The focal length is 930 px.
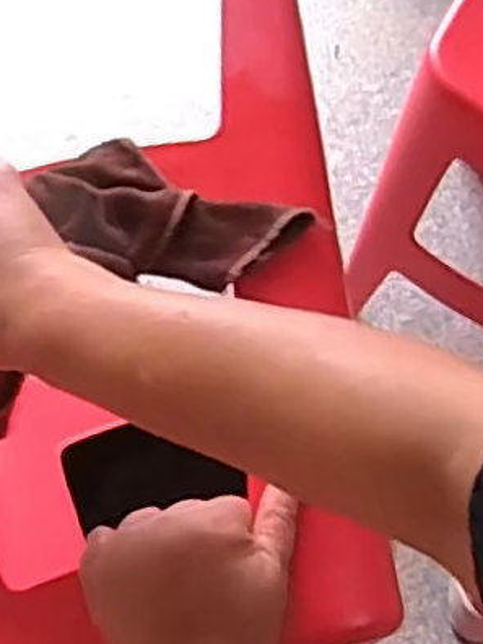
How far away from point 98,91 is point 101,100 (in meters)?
0.01

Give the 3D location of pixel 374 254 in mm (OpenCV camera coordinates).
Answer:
(156, -79, 1085)

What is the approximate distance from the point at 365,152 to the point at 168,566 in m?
1.02

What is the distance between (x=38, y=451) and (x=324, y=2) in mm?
1003

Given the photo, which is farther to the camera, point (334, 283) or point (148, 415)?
point (334, 283)

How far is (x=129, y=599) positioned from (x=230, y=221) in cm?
21.5

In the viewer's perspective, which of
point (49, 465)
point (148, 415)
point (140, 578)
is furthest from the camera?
point (49, 465)

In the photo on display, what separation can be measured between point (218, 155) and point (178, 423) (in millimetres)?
226

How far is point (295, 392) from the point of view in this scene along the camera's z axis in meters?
0.35

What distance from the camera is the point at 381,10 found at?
152.2 cm

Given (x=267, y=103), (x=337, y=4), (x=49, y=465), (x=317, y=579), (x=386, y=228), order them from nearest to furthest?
(x=317, y=579), (x=267, y=103), (x=49, y=465), (x=386, y=228), (x=337, y=4)

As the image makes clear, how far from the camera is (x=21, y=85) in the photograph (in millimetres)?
1463

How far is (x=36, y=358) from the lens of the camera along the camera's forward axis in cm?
43.4

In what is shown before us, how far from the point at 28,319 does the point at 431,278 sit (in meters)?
0.69

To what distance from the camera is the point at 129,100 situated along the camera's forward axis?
4.666ft

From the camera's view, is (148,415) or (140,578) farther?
(140,578)

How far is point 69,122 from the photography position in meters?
1.44

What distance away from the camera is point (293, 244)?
1.791 feet

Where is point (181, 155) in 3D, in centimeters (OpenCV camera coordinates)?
(-3.6, -10.1, 56.6)

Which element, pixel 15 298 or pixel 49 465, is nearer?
pixel 15 298

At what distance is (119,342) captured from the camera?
1.318 ft

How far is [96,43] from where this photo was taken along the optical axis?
1.47 metres

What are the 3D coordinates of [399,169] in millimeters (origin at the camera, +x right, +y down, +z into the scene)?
(167, -160, 977)
